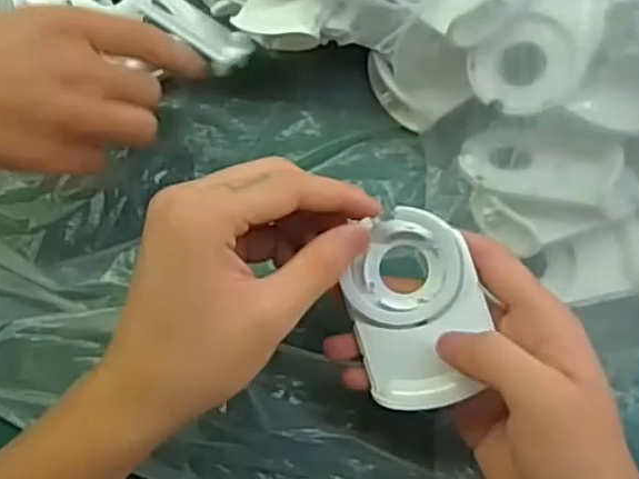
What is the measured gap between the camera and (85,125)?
31.4 cm

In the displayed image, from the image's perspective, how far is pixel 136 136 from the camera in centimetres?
33.7

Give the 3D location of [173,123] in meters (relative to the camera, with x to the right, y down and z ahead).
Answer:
(-0.085, -0.067, 0.417)

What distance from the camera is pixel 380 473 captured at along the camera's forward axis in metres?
0.348

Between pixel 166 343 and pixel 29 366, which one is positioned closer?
pixel 166 343

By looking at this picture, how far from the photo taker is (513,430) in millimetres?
278

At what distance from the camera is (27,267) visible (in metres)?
0.380

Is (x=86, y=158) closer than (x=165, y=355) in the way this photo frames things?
No

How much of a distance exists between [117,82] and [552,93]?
217mm

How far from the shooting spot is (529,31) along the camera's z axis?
14.65 inches

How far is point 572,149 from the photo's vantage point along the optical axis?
38.7 cm

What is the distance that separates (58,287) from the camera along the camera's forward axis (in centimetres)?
37.9

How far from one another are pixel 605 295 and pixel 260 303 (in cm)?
19.6

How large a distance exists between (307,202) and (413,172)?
139 mm

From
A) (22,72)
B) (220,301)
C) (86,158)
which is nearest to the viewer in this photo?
(220,301)

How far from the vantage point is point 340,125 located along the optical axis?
0.417 metres

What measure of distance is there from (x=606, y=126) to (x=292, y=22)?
0.557 ft

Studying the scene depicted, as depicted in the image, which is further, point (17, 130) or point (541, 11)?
point (541, 11)

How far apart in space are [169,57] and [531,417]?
23.7 cm

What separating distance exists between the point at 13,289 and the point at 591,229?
0.987 ft

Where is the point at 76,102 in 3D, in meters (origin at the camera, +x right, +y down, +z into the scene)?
(-0.106, -0.059, 0.309)

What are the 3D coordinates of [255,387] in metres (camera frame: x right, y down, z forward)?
(-0.032, 0.074, 0.360)

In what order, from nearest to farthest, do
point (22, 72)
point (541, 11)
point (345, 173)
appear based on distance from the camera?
1. point (22, 72)
2. point (541, 11)
3. point (345, 173)
